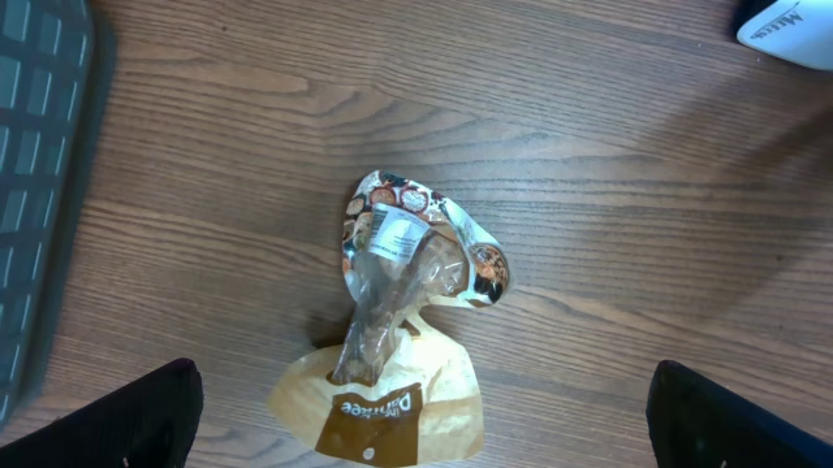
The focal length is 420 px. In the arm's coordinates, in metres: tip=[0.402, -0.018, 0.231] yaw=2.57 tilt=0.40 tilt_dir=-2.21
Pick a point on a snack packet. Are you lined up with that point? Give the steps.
Snack packet: at (374, 398)
Going straight down, the gripper lands at: (407, 269)
Gap right in the image: about -0.022 m
Gap up in the image: about -0.089 m
Image right, in the arm's axes = (cos(yaw), sin(yaw)) = (cos(2.57), sin(2.57)) = (-0.841, 0.541)
Image up, in the arm's axes = (-sin(yaw), cos(yaw)) = (-0.541, -0.841)
Move = gap right * image right + gap up * image up = -0.022 * (-0.841, 0.541) + (-0.089) * (-0.541, -0.841) = (0.067, 0.063) m
New position = tip + move = (0.402, -0.018) + (0.067, 0.063) = (0.469, 0.045) m
Distance to move = sqrt(0.067^2 + 0.063^2) = 0.092 m
Lined up (within 0.02 m)? 0.092 >= 0.02, so no
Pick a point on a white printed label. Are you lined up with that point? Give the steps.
White printed label: at (397, 232)
Going straight down, the gripper lands at: (407, 269)
Gap right in the image: about -0.007 m
Gap up in the image: about 0.024 m
Image right, in the arm's axes = (cos(yaw), sin(yaw)) = (cos(2.57), sin(2.57)) = (-0.841, 0.541)
Image up, in the arm's axes = (-sin(yaw), cos(yaw)) = (-0.541, -0.841)
Move = gap right * image right + gap up * image up = -0.007 * (-0.841, 0.541) + 0.024 * (-0.541, -0.841) = (-0.007, -0.024) m
New position = tip + move = (0.402, -0.018) + (-0.007, -0.024) = (0.395, -0.042) m
Distance to move = sqrt((-0.007)^2 + (-0.024)^2) = 0.025 m
Lined up (within 0.02 m)? 0.025 >= 0.02, so no
